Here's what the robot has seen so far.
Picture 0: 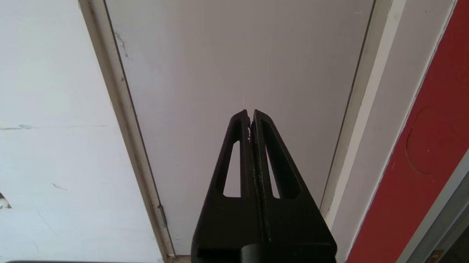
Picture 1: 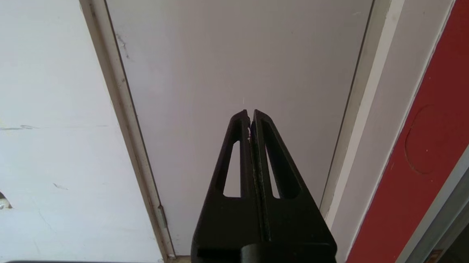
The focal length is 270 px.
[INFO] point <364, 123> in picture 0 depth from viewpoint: 625 mm.
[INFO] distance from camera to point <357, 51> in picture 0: 556 mm.
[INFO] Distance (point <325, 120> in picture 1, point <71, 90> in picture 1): 595 mm.
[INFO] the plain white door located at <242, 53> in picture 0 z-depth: 554 mm.
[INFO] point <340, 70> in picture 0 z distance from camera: 581 mm.
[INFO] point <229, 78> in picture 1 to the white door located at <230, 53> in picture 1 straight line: 57 mm.
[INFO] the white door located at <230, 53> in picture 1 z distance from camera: 555 mm.
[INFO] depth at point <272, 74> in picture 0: 583 mm.
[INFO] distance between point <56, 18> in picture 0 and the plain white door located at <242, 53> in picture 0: 360 mm.
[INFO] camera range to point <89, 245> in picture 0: 917 mm.
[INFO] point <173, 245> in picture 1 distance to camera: 974 mm.
